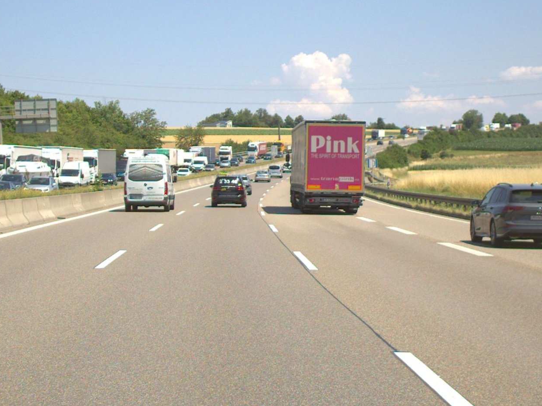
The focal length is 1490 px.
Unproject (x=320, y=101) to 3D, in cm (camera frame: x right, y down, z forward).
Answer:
(206, -420, 6210)

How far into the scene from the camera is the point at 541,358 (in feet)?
42.2

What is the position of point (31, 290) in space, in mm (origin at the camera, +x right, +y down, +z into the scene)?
(-3125, 1137, 19300)

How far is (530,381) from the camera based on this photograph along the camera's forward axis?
11448mm

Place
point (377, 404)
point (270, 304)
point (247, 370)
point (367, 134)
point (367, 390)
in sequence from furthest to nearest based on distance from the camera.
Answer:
point (367, 134), point (270, 304), point (247, 370), point (367, 390), point (377, 404)

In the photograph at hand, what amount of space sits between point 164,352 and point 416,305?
5755 mm

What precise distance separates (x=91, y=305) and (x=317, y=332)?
11.7ft

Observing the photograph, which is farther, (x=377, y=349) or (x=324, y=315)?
(x=324, y=315)

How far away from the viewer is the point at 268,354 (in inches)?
502

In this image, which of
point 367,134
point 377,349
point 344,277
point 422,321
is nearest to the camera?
point 377,349

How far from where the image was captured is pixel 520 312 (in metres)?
17.3

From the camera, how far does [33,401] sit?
10032 mm

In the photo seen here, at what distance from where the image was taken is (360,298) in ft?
61.8

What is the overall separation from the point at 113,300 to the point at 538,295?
563 centimetres

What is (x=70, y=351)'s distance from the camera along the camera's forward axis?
12.8 m

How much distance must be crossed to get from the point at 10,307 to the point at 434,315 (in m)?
4.79

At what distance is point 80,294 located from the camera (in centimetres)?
1866

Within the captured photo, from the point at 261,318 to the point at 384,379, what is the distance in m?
4.77

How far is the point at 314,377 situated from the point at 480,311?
20.6 ft

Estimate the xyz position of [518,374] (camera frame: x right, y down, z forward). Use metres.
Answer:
(1.93, 1.33, 11.72)

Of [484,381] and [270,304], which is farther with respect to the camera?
[270,304]

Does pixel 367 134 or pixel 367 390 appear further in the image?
pixel 367 134

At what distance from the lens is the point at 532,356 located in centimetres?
1292
